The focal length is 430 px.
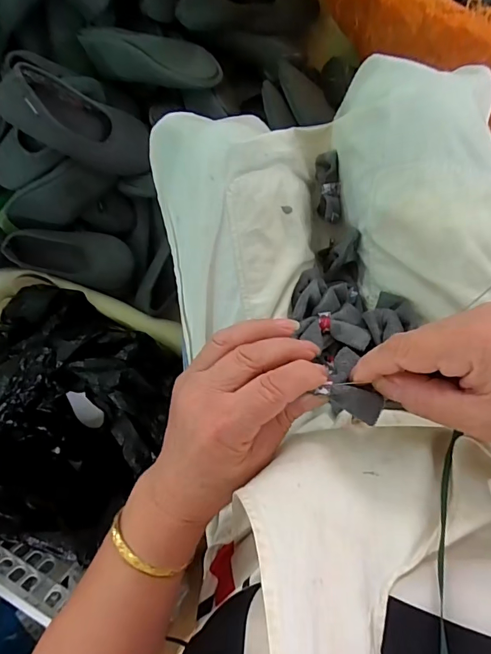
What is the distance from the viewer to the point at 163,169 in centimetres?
41.3

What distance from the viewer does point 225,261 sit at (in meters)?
0.375

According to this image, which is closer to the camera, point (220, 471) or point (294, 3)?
point (220, 471)

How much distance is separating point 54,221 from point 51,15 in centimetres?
34.1

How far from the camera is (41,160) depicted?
2.376 ft

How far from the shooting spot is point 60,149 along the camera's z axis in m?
0.678

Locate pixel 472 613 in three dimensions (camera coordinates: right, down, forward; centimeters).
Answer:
(9.6, 12.1, 18.0)

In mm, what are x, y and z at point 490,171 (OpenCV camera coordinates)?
(197, -126, 344)

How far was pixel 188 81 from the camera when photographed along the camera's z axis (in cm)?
64.3

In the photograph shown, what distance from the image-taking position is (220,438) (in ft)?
0.774

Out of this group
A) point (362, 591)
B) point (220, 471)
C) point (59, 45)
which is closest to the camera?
point (362, 591)

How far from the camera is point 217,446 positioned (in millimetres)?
238

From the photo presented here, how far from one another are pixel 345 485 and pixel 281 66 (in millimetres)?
661

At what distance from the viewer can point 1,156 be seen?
744mm

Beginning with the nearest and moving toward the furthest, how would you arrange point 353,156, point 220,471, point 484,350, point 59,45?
point 484,350 < point 220,471 < point 353,156 < point 59,45

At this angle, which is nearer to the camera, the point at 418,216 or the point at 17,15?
the point at 418,216

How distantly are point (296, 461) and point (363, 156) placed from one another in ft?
0.890

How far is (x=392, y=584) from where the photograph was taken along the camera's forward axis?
0.649ft

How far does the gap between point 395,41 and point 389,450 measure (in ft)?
1.843

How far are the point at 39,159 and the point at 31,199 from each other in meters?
0.069

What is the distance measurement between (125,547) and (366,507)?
0.511ft

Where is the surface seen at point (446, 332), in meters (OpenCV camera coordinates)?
(0.107, 0.003, 0.228)

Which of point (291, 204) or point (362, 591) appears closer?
point (362, 591)
